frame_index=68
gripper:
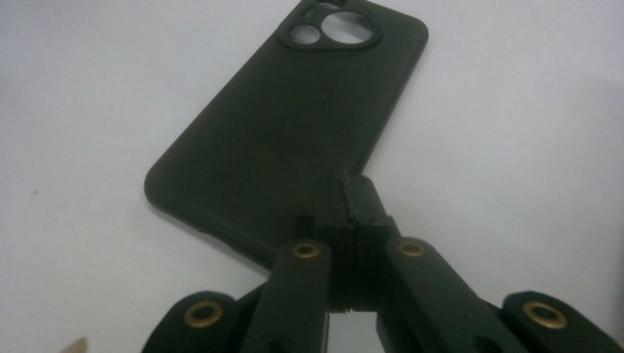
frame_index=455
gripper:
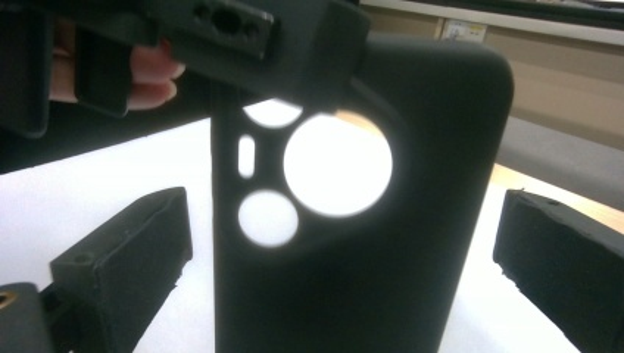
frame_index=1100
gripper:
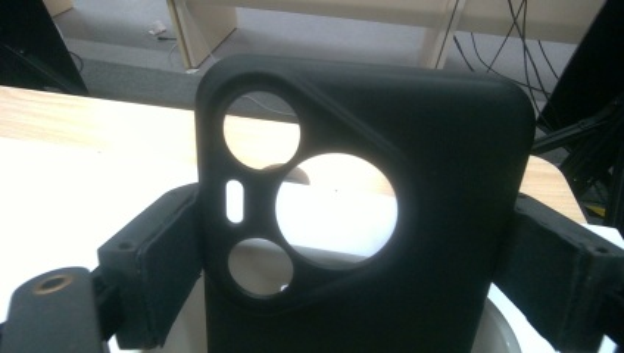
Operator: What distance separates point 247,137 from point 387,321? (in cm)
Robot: My estimate is 24.6 cm.
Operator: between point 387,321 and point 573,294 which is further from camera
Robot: Point 387,321 is more distant.
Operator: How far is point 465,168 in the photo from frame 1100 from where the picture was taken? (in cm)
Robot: That's 7.3 cm.
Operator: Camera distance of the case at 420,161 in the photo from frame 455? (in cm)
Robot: It's roughly 7.8 cm from the lens.
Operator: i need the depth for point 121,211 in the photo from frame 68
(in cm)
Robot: Somewhere near 13.1 cm.
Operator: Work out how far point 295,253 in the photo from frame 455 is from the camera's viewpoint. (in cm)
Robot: It's 8.2 cm away.
